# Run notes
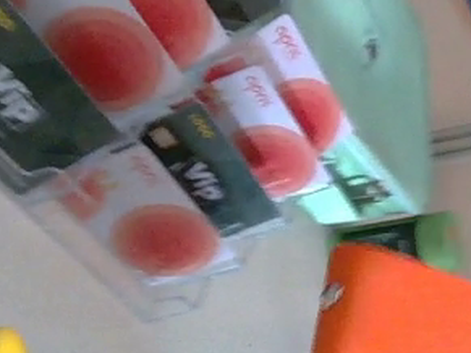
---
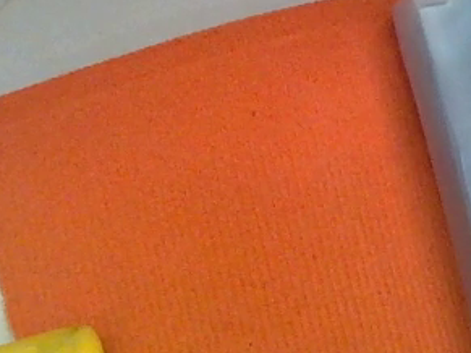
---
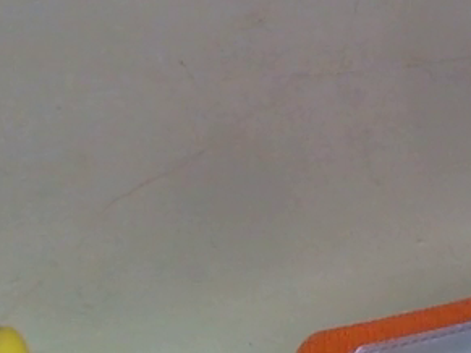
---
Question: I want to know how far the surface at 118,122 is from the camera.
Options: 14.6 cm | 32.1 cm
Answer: 14.6 cm

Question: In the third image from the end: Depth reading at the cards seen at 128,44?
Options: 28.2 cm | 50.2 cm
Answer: 28.2 cm

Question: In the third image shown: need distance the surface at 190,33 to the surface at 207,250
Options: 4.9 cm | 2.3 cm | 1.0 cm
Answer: 4.9 cm

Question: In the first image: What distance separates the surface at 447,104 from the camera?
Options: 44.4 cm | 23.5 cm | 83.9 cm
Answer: 83.9 cm

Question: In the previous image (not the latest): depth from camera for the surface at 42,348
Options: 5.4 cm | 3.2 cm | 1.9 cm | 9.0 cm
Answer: 9.0 cm

